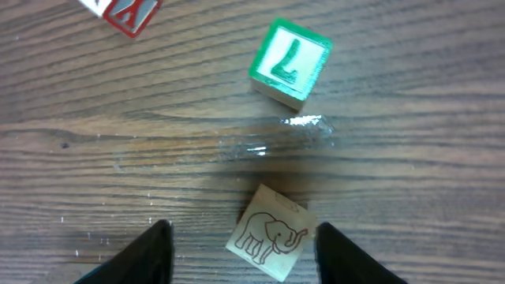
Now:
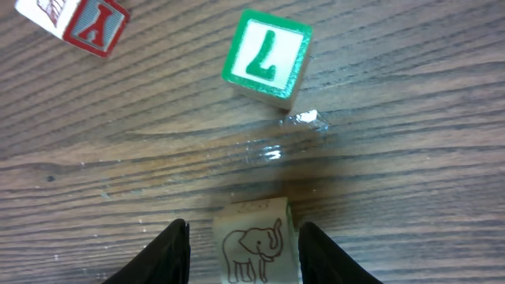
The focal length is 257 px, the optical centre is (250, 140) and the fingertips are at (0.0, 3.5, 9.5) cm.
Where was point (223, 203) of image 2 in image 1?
[228, 187]
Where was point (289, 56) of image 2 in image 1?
[309, 64]
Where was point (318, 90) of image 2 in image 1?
[326, 96]
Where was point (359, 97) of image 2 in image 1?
[361, 107]
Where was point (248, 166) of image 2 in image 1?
[256, 156]
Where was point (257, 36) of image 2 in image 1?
[284, 43]
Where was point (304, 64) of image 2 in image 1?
[320, 72]
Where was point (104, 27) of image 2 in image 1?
[138, 10]
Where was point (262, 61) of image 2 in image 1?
[286, 65]
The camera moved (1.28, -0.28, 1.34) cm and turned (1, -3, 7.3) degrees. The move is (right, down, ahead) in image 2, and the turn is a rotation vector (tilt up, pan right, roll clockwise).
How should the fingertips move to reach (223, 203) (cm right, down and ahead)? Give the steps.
Match in image 1: (228, 187)
Lens distortion: small
Without the rotation = (228, 187) rotated by (-1, 3, -7.3) degrees = (248, 193)
Shift in x = 248 − 223 = 25 px
Pixels from centre = 248 − 250 = -2 px
Depth = (focal length × move right − pixels from centre × move ahead) / shift = (257 × 1.28 − (-2) × 1.34) / 25 = (328.96 − (-2.68)) / 25 = 331.64 / 25 = 13.3 cm
Right of the camera = (x − centre x) × depth / focal length = (223 − 250) × 13.3 / 257 = -1.4 cm
Down from the camera = (y − centre y) × depth / focal length = (203 − 140) × 13.3 / 257 = 3.3 cm
Offset = (right, down, depth) − fingertips = (-1.4, 3.3, 13.3) − (0.0, 3.5, 9.5) = (-1.4, -0.2, 3.8) cm
Would the fingertips close on that exact spot? no
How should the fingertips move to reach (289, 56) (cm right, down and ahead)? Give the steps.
Match in image 1: (309, 64)
Lens distortion: small
Without the rotation = (309, 64) rotated by (-1, 3, -7.3) degrees = (313, 60)
Shift in x = 313 − 289 = 24 px
Pixels from centre = 313 − 250 = 63 px
Depth = (focal length × move right − pixels from centre × move ahead) / shift = (257 × 1.28 − 63 × 1.34) / 24 = (328.96 − 84.42) / 24 = 244.54 / 24 = 10.2 cm
Right of the camera = (x − centre x) × depth / focal length = (289 − 250) × 10.2 / 257 = 1.5 cm
Down from the camera = (y − centre y) × depth / focal length = (56 − 140) × 10.2 / 257 = -3.3 cm
Offset = (right, down, depth) − fingertips = (1.5, -3.3, 10.2) − (0.0, 3.5, 9.5) = (1.5, -6.8, 0.7) cm
Would the fingertips close on that exact spot? no
